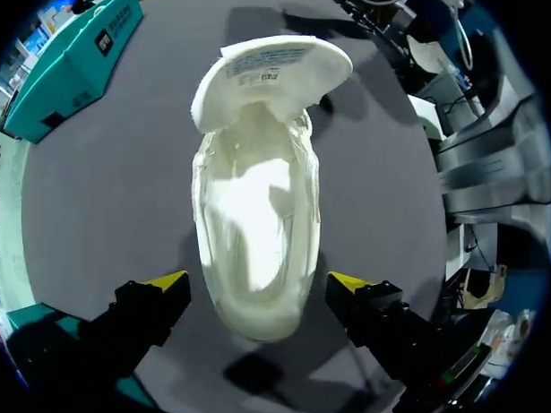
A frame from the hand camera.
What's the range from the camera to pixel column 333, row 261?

about 8.6 inches

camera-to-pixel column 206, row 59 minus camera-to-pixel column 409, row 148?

about -1.4 inches

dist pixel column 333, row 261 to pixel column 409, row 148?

about 9.5 inches

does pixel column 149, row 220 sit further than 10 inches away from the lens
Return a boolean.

false

